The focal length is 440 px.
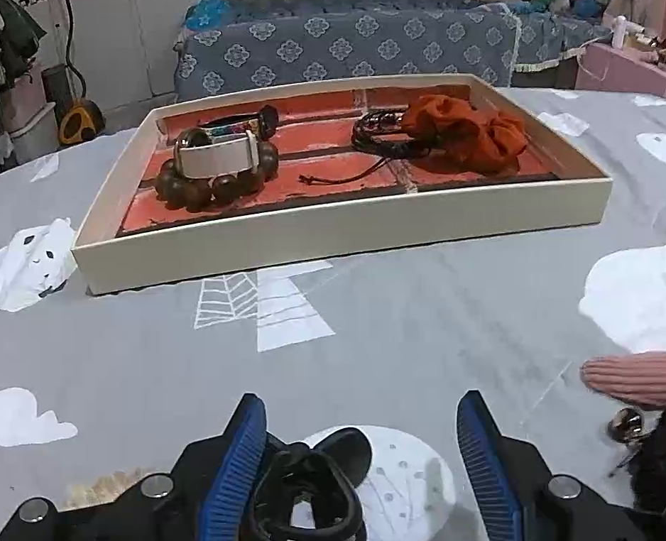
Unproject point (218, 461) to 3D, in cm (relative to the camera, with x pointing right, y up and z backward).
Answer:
(-2.4, -3.8, -8.1)

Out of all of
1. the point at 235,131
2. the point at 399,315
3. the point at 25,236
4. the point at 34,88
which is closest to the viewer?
the point at 399,315

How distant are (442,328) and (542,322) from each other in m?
0.052

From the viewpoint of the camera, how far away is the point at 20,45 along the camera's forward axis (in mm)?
1675

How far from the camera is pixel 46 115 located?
94.18 inches

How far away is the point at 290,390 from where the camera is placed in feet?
0.590

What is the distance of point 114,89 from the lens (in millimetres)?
2978

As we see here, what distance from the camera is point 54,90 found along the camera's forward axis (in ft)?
8.165

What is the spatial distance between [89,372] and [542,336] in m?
0.223

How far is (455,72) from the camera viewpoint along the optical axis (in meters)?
1.564

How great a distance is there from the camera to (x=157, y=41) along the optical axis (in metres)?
2.880

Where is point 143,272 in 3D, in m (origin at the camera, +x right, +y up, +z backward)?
(-0.106, 0.000, -0.231)

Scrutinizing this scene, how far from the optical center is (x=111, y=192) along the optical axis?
28.3cm

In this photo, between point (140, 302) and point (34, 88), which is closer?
point (140, 302)

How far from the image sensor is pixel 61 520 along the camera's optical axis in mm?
61

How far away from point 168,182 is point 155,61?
10.983ft

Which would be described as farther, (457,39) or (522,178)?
(457,39)

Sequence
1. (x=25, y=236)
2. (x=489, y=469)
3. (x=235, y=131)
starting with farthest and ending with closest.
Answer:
(x=235, y=131), (x=25, y=236), (x=489, y=469)

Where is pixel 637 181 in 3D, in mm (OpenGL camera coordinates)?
(251, 78, -296)

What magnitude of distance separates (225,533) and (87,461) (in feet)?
0.400

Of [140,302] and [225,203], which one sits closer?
[140,302]

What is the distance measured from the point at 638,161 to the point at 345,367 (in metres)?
0.339

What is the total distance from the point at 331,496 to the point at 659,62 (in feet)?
6.865
